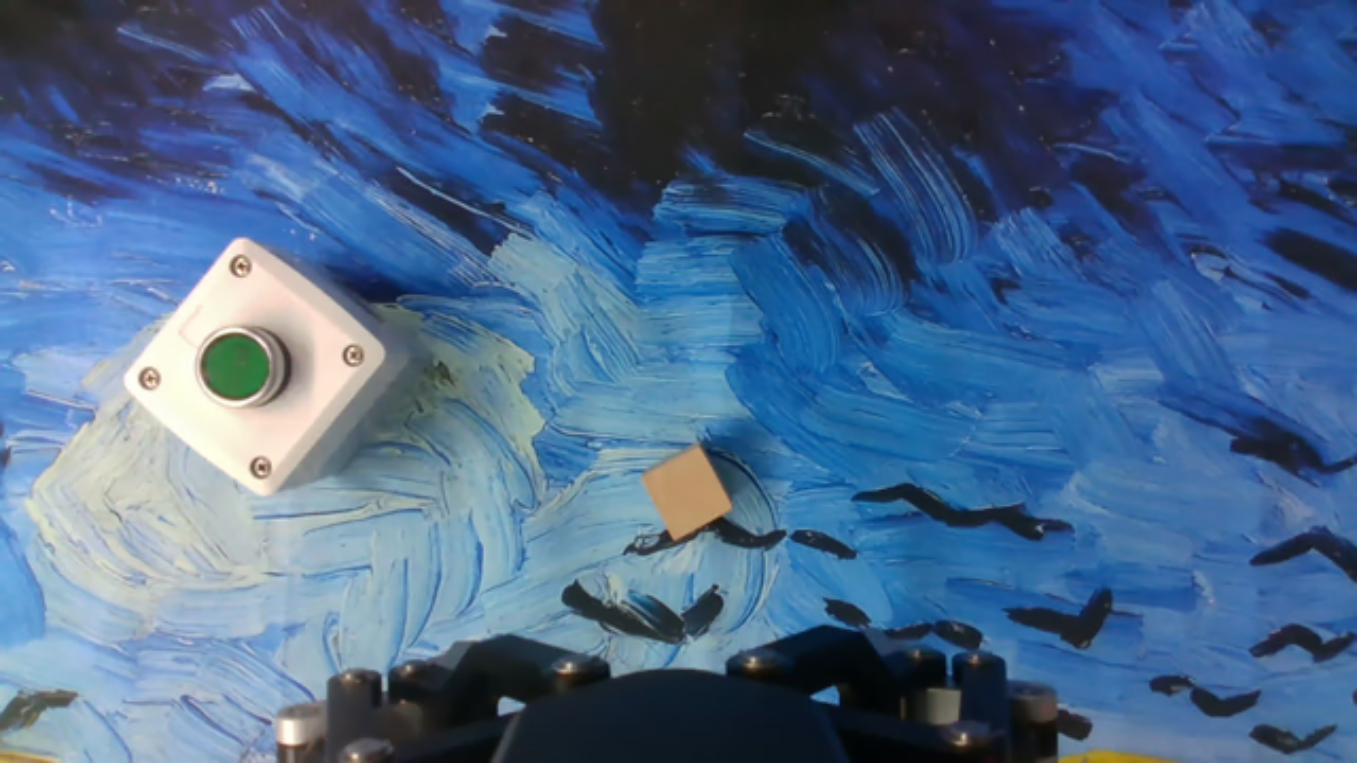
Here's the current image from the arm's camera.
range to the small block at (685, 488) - 15.5 inches
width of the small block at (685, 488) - 1.1 inches
